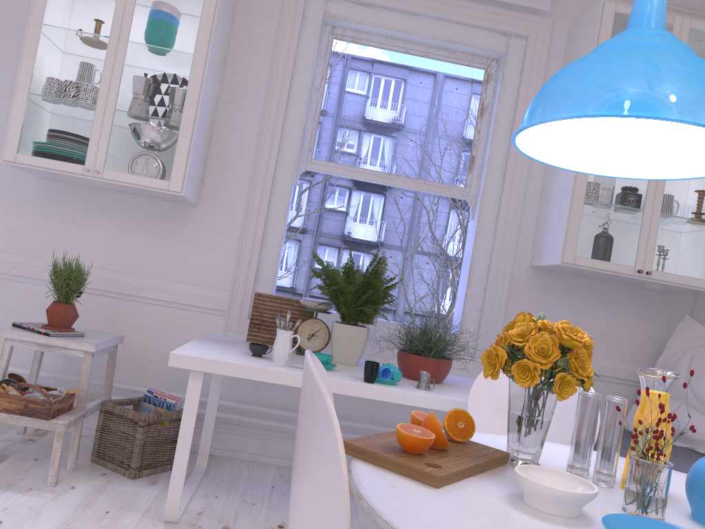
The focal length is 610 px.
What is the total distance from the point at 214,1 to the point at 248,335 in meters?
1.56

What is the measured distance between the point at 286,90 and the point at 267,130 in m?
0.24

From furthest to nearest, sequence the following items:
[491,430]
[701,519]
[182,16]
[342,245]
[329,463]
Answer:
[342,245]
[182,16]
[491,430]
[701,519]
[329,463]

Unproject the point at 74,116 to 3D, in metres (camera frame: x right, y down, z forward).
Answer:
(-1.26, -0.67, 2.76)

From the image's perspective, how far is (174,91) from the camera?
9.18 ft

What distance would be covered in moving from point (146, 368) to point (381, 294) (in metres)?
1.35

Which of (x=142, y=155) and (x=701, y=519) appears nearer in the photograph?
(x=701, y=519)

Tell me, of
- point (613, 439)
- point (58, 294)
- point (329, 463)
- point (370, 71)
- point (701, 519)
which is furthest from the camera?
point (370, 71)

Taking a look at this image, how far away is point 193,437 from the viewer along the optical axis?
3.14 meters

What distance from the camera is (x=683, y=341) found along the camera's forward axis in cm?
314

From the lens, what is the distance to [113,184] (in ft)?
9.41

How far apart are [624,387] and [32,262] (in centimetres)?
320

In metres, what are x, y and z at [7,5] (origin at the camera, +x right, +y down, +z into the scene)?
(-1.77, -1.33, 3.14)

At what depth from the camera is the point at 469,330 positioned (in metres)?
3.31

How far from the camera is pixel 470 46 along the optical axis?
3.35 metres

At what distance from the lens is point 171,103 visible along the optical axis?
280 cm

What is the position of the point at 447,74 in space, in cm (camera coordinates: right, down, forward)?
(53, -107, 345)

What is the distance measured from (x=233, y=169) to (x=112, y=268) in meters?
0.81

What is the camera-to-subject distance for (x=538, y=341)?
131cm

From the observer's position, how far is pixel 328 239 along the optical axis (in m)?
6.58

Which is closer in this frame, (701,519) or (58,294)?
(701,519)

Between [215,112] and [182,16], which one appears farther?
[215,112]

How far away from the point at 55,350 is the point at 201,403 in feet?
2.74
